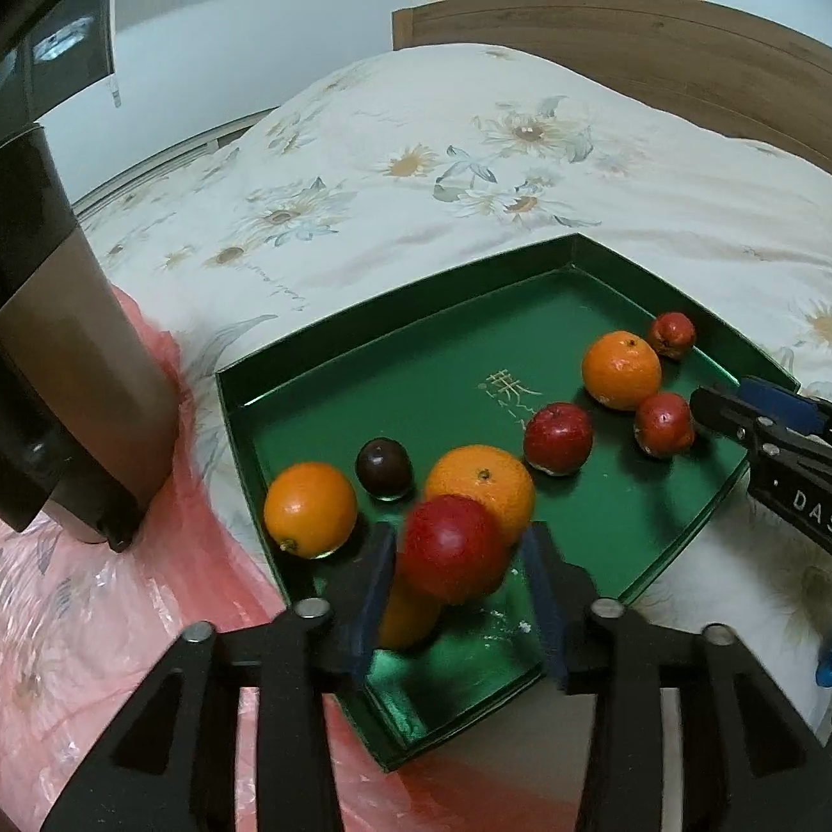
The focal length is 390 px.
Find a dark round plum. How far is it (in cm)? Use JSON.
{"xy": [384, 466], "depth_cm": 16.8}
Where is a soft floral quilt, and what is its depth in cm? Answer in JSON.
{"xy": [455, 159], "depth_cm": 44.5}
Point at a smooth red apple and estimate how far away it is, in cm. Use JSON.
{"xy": [455, 546], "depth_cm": 10.2}
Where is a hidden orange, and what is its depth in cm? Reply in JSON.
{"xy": [407, 614], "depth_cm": 12.2}
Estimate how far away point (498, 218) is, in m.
0.35
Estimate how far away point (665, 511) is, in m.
0.17
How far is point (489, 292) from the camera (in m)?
0.28
